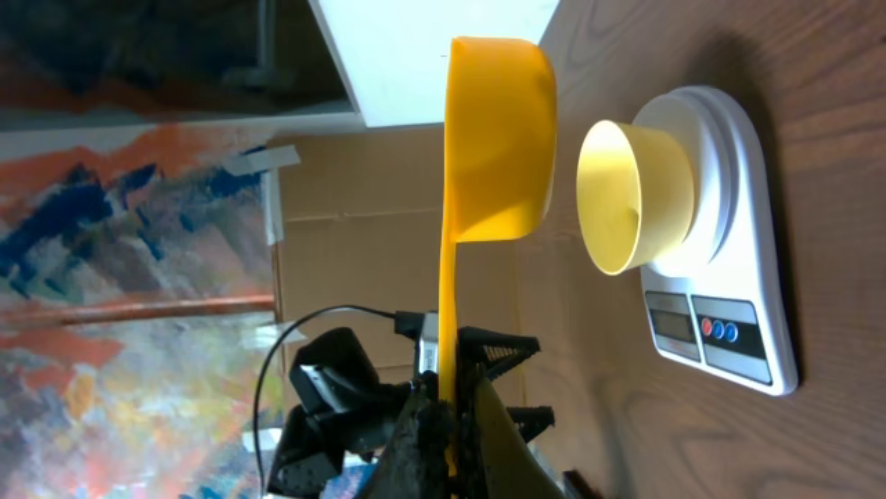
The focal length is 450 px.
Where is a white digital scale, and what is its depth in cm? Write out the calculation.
Position in the image: (712, 291)
Endpoints: (682, 87), (727, 379)
Size in the image = sqrt((727 - 682)**2 + (379 - 87)**2) = 295 px
Real size ~ 21.5 cm
Distance = focal length * real size / size in the image = 450 * 21.5 / 295 = 32.8 cm
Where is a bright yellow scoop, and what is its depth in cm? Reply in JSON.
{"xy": [508, 161], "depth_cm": 10.6}
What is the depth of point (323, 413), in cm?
42.3
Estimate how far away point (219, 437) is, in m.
1.112
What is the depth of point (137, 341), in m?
1.114
